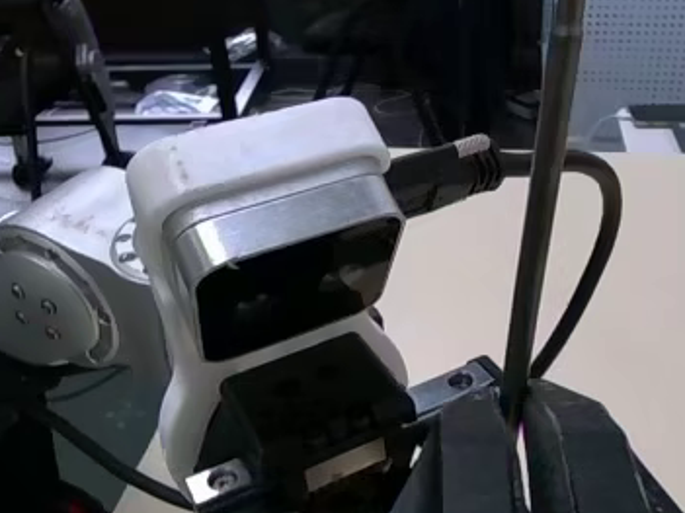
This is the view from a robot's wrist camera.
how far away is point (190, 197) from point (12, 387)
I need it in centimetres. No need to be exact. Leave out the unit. 21
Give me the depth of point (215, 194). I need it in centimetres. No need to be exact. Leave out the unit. 13
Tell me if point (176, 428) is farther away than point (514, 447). Yes.
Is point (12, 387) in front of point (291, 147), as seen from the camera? No.
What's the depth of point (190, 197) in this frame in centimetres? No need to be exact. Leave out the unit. 13
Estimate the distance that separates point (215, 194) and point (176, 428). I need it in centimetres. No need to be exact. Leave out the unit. 7
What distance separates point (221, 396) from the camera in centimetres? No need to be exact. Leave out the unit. 17
